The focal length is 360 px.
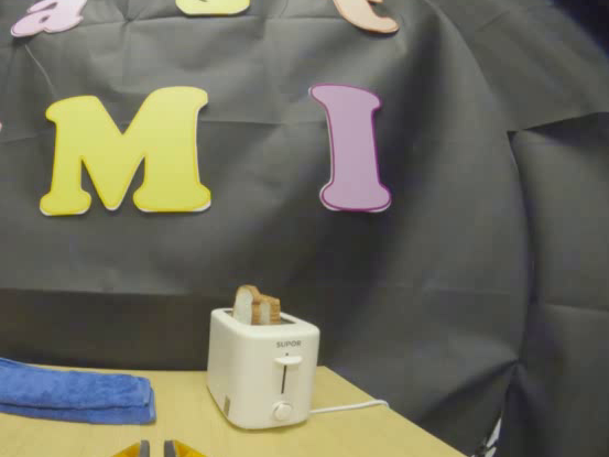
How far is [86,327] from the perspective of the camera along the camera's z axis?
53.4cm

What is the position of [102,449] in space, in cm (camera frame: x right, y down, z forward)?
(-21.1, 29.4, 28.2)

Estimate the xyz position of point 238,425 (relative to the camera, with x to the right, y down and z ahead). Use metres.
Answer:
(-0.068, 0.294, 0.398)

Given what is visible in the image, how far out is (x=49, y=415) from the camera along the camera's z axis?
31.6 centimetres

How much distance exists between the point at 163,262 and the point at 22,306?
12.09 inches

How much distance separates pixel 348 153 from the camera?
653mm

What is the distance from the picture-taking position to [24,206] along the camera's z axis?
53.9cm

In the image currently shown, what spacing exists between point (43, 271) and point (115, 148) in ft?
1.03

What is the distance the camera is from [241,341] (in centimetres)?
41.1

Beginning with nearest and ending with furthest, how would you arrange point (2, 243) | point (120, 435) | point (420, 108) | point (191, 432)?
point (120, 435), point (191, 432), point (2, 243), point (420, 108)

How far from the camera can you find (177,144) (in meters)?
0.64

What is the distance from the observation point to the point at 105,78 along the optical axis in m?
0.64

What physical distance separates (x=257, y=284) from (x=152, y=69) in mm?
570

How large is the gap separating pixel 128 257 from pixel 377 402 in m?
0.53

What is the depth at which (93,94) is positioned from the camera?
0.62 metres

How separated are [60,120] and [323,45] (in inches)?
24.55

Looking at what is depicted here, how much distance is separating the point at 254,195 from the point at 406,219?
0.29 meters

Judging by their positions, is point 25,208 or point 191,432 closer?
point 191,432

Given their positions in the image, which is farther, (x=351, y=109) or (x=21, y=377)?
(x=351, y=109)

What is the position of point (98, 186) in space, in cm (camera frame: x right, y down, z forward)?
(-38.1, -10.4, 58.7)

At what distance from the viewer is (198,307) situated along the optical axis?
59.7 centimetres

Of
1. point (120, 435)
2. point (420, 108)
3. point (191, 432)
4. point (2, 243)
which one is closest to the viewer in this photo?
point (120, 435)
